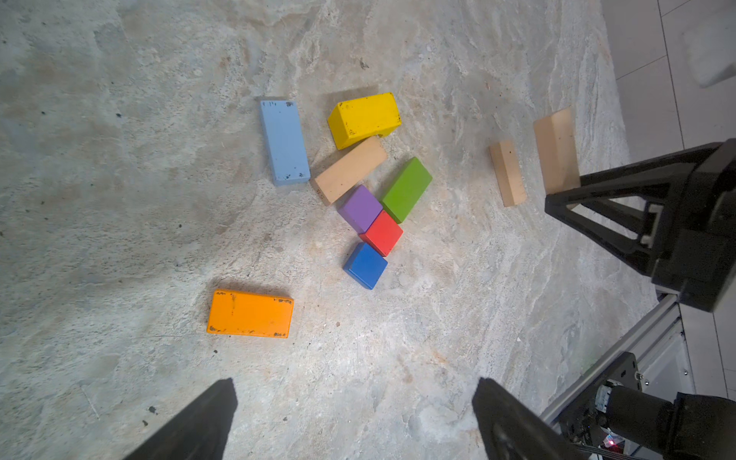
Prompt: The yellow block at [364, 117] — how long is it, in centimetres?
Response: 6.4 centimetres.

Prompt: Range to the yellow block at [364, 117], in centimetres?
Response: 22.2 centimetres.

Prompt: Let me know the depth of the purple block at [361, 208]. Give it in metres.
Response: 0.232 metres.

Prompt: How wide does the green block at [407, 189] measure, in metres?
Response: 0.030 metres.

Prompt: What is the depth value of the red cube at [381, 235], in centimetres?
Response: 24.0 centimetres.

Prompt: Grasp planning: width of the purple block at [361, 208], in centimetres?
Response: 3.4 centimetres.

